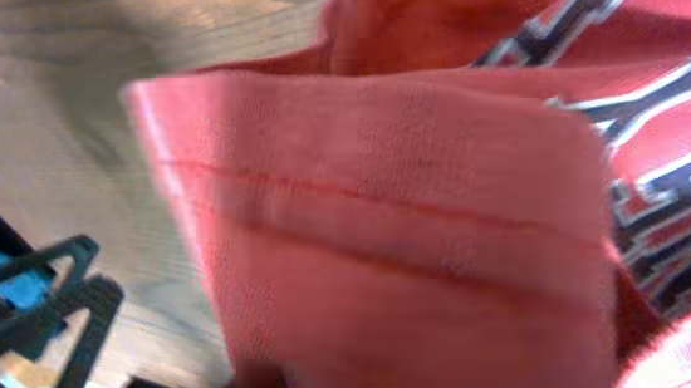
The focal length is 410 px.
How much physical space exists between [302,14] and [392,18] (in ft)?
0.137

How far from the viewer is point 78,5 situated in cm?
22.2

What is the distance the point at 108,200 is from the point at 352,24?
26.1 cm

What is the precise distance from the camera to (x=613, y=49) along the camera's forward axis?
0.127 metres

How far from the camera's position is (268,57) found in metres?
0.191

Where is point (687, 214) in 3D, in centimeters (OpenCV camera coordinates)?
(11.6, 0.7, 13.5)

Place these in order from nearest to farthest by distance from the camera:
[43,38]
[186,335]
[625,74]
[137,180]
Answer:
[625,74], [43,38], [137,180], [186,335]

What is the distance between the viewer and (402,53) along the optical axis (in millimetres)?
159

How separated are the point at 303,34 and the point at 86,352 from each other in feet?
0.551

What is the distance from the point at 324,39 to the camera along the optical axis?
0.168 meters

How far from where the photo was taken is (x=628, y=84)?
0.122 metres

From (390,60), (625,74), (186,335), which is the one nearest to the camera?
(625,74)

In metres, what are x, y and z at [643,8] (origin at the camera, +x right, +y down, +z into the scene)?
(0.091, -0.057, 0.119)

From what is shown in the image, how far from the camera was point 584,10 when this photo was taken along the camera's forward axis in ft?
0.413

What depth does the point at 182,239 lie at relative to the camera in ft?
1.015

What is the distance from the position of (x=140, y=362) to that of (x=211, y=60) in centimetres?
44.8

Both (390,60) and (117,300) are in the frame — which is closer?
(390,60)

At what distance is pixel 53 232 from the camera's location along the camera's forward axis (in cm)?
39.9

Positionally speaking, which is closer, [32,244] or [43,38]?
[43,38]

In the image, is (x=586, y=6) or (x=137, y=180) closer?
(x=586, y=6)

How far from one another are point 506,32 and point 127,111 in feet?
0.733

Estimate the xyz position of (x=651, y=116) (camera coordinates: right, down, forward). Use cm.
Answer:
(9.6, -2.4, 12.4)

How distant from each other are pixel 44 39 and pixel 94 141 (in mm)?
70
